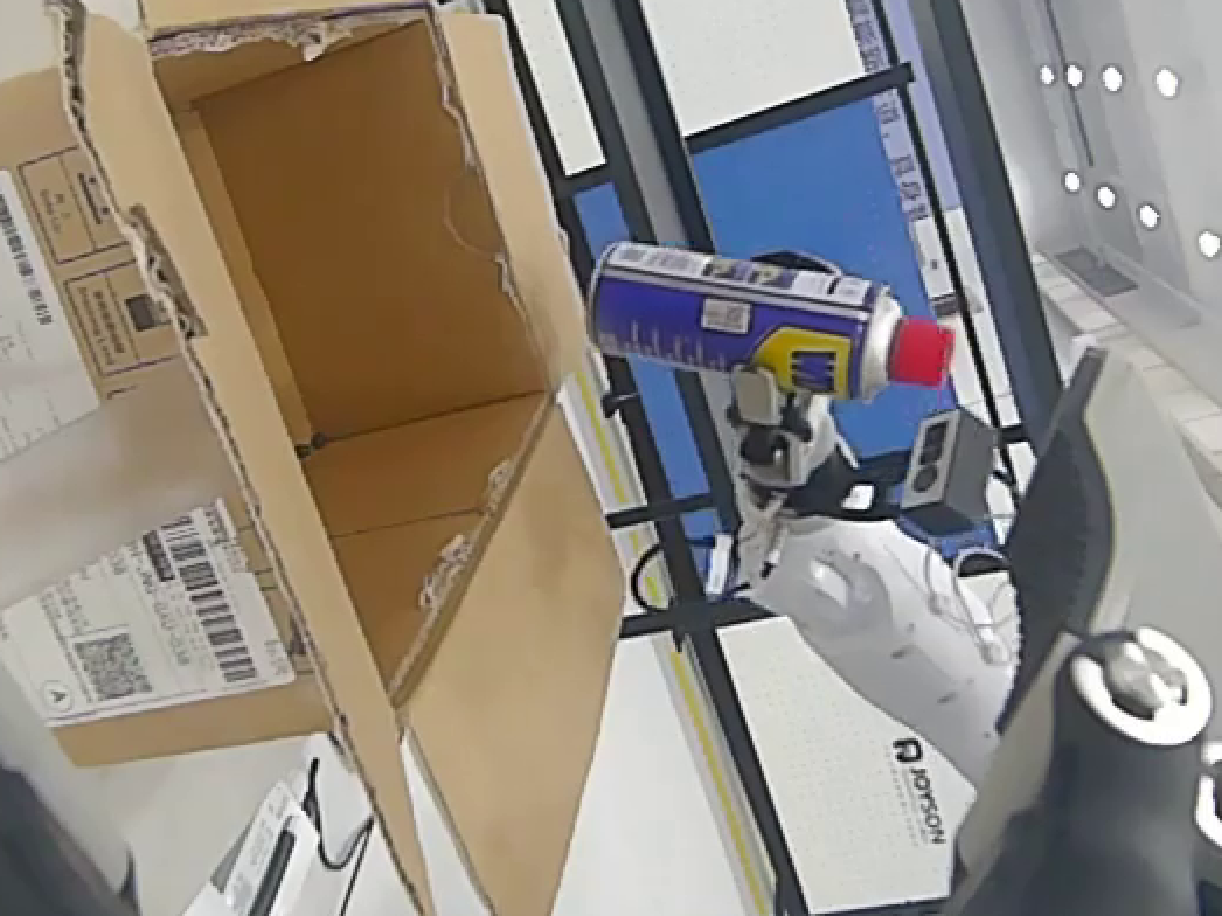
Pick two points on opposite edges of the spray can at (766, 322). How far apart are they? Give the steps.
Actual span ≈ 18.5 cm
Opposite edges: (592, 289), (950, 358)
Span in the image = √((950 − 592)² + (358 − 289)²) = 365 px
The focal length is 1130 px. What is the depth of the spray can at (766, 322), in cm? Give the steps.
Depth = focal length × actual span ÷ span in the image = 1130 × 18.5 ÷ 365 = 57.3 cm
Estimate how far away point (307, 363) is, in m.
0.68
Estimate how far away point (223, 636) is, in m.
0.37
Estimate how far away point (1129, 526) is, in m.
0.10
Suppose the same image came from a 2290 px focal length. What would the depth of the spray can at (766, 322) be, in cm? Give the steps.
Depth = focal length × actual span ÷ span in the image = 2290 × 18.5 ÷ 365 = 116.1 cm
